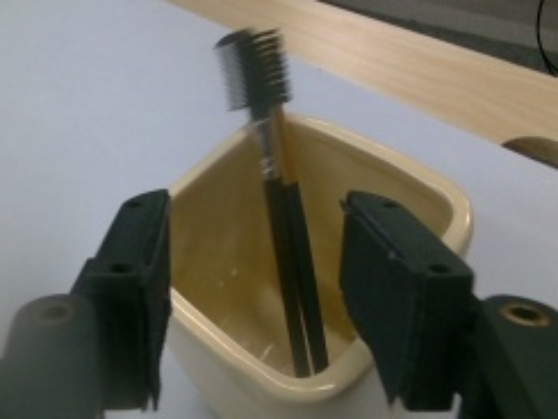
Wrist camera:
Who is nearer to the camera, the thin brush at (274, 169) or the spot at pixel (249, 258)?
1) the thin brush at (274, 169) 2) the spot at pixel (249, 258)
1
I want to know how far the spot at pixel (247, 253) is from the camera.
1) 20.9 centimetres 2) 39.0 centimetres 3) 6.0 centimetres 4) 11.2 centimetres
1
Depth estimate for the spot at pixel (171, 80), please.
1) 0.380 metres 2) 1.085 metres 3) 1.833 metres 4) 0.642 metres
1
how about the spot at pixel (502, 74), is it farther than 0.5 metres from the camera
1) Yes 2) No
2
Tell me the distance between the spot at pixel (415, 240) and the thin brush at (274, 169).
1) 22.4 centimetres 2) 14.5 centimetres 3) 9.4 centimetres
3
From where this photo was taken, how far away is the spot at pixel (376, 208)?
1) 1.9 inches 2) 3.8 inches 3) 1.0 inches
2
